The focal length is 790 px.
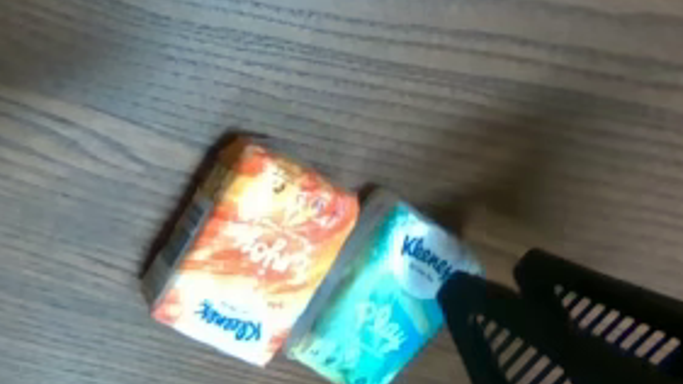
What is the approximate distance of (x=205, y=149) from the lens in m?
0.29

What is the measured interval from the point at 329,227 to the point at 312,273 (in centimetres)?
1.9

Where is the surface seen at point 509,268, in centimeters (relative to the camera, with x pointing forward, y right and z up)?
(36.7, 7.0, -3.3)

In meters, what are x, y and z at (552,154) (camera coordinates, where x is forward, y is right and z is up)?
(0.352, 0.085, 0.016)

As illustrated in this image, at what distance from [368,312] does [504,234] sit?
8.1 cm

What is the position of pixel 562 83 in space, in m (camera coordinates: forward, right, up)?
(0.342, 0.087, 0.044)

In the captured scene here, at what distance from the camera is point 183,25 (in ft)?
0.90

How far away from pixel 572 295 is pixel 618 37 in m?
0.11

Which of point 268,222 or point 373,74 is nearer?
point 268,222

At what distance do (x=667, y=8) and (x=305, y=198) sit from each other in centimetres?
17.2

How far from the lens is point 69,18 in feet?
0.85

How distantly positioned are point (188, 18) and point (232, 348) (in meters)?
0.12

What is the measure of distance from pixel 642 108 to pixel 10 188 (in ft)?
0.86

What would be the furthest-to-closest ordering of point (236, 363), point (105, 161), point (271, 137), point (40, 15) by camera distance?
point (236, 363)
point (271, 137)
point (105, 161)
point (40, 15)

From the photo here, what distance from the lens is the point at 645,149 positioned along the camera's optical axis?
0.37m

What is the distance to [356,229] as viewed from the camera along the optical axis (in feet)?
1.07

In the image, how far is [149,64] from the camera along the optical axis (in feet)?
0.91

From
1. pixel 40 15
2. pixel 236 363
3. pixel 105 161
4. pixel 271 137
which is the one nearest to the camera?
pixel 40 15

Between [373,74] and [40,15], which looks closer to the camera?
[40,15]

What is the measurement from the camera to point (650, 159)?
37.1 centimetres

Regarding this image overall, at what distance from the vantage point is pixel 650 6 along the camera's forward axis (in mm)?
343

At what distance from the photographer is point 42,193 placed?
0.28m

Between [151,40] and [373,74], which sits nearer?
[151,40]
